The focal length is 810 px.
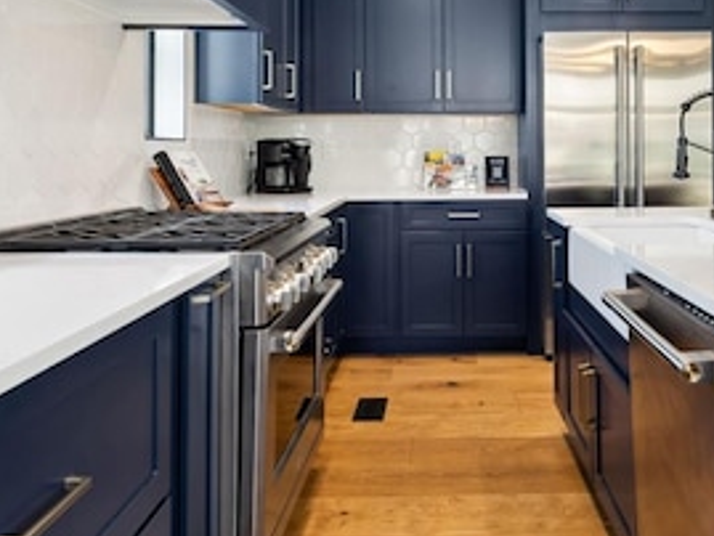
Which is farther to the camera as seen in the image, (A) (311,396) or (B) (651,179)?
(B) (651,179)

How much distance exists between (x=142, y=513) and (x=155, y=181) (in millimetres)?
1757

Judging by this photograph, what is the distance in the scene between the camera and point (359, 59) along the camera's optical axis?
4.59m

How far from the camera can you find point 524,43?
4.36 metres

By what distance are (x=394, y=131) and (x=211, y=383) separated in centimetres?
332

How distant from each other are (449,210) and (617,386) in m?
2.42

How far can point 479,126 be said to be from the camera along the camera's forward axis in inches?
191

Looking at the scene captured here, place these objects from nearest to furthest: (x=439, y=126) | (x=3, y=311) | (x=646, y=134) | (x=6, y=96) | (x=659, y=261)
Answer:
(x=3, y=311) < (x=659, y=261) < (x=6, y=96) < (x=646, y=134) < (x=439, y=126)

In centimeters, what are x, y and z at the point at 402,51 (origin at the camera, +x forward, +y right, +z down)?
(455, 27, -125)

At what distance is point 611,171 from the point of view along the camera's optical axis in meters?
4.17

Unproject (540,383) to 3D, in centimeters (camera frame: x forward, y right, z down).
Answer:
(391, 89, 55)

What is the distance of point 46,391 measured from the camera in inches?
44.9

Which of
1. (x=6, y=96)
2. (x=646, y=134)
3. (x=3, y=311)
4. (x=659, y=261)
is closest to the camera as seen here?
(x=3, y=311)

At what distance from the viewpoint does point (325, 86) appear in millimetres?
4630

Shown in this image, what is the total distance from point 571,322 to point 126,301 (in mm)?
1740

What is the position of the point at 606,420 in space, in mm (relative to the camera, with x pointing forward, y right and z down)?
(2239, 697, 417)

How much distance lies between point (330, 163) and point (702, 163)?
2.20m

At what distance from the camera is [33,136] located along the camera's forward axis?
2249 millimetres

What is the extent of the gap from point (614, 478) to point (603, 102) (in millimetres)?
2534

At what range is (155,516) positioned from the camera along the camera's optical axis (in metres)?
1.64

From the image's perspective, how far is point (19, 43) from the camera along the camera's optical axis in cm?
215

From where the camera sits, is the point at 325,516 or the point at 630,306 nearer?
the point at 630,306

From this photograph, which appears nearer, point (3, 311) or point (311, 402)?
point (3, 311)
